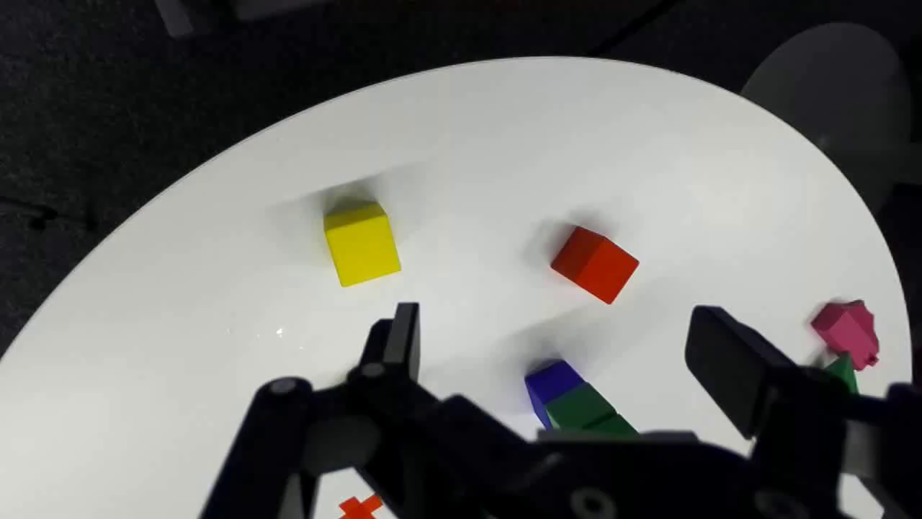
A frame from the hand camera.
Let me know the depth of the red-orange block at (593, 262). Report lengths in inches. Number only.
18.4
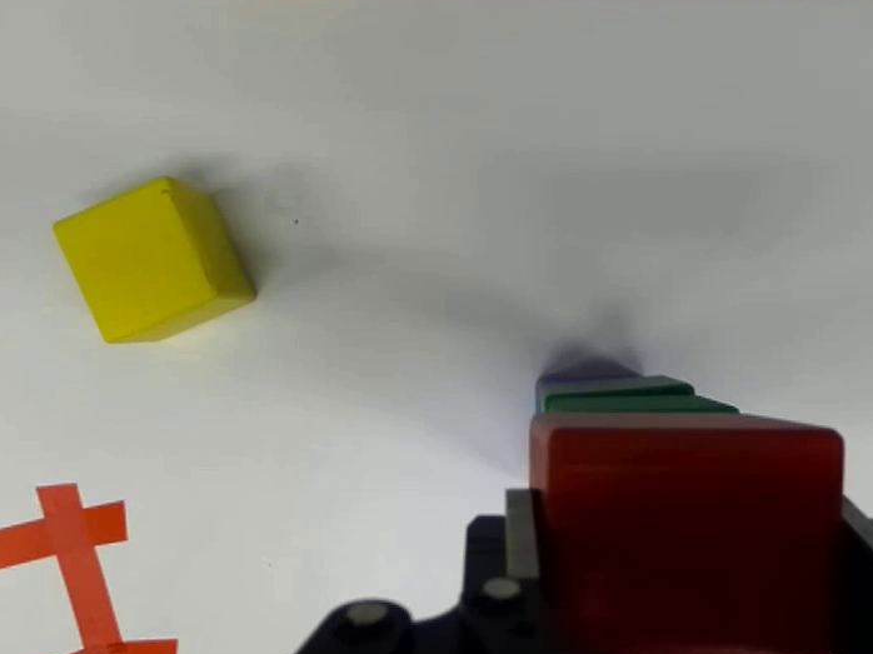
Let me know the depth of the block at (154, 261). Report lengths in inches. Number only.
13.2
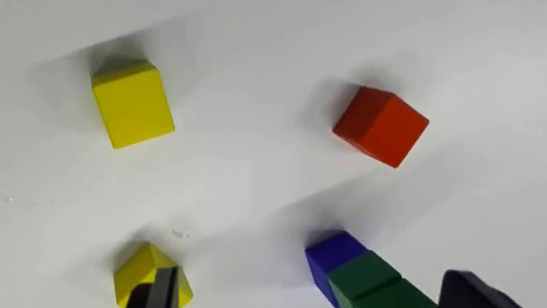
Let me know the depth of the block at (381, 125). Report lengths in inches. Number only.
17.0
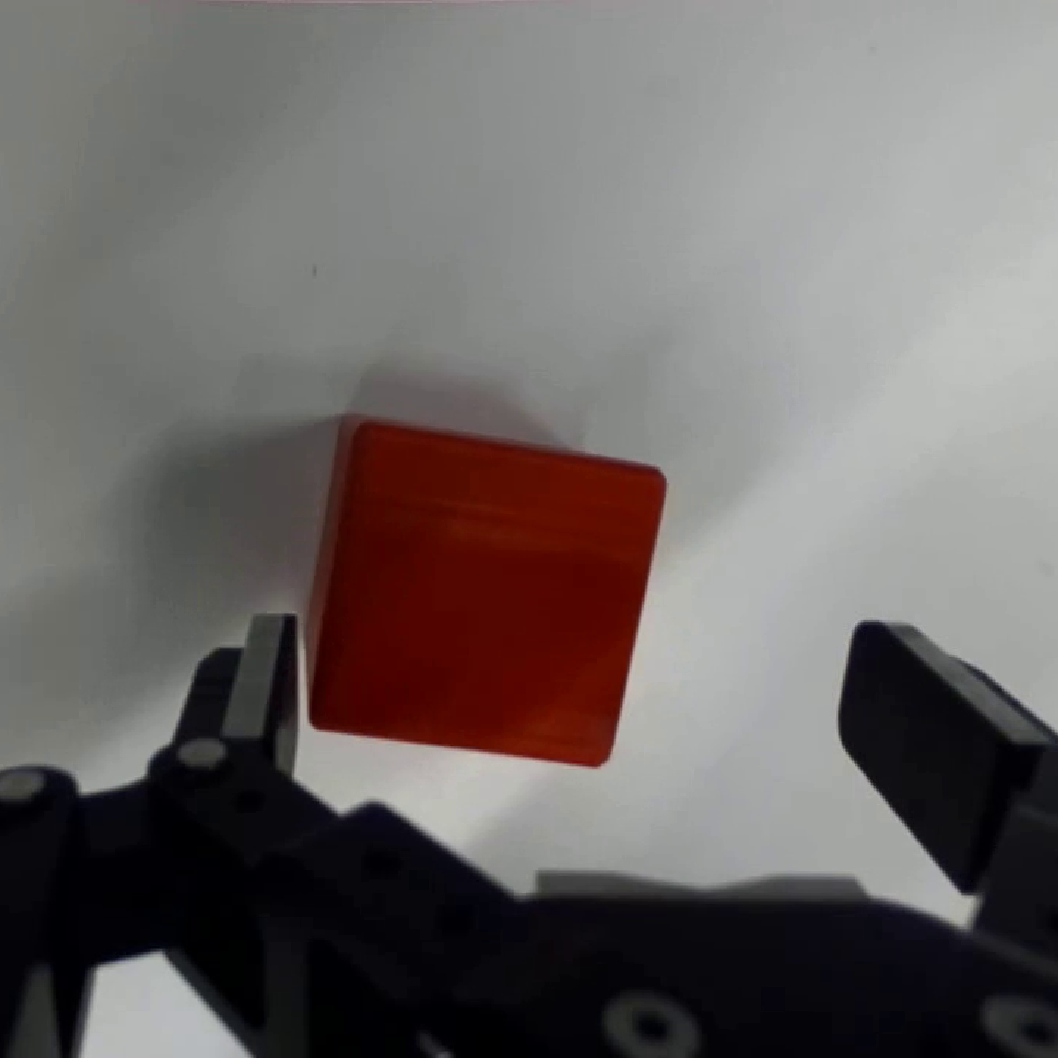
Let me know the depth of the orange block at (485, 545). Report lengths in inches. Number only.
6.9
